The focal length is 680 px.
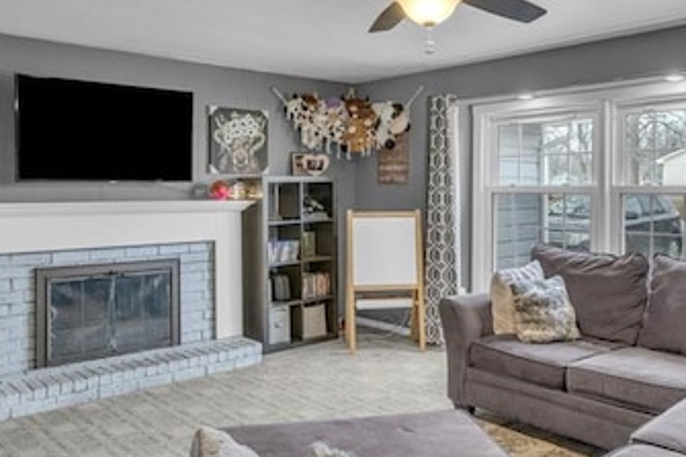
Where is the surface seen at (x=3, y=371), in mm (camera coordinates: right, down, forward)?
(-2183, 919, 4515)

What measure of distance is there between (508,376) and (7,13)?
3.55 m

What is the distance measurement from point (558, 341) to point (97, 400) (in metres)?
2.88

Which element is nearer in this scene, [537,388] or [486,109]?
[537,388]

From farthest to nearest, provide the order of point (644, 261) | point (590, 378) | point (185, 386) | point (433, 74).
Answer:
point (433, 74) → point (185, 386) → point (644, 261) → point (590, 378)

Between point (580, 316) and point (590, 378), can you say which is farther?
point (580, 316)

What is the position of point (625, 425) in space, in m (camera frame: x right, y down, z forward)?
(1.33, 0.92, 3.21)

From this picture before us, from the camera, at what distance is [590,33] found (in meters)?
4.48

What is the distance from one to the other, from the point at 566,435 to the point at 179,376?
2.66m

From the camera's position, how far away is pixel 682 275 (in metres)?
3.70

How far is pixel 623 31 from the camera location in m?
4.40

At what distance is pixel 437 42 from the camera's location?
15.6 ft

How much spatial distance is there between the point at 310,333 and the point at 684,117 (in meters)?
3.46

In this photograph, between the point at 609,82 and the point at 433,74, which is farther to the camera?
the point at 433,74

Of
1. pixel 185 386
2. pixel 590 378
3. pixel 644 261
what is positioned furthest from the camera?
pixel 185 386

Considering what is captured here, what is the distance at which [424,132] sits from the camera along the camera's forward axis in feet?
19.7

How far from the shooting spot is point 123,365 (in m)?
4.77

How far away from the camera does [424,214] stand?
5959 millimetres

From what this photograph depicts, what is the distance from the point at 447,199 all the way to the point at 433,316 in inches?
39.2

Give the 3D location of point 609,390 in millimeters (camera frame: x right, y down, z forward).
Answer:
(1288, 779, 3291)

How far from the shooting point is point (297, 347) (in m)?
5.89

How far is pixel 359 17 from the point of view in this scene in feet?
13.4

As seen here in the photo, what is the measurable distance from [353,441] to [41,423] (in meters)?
2.50
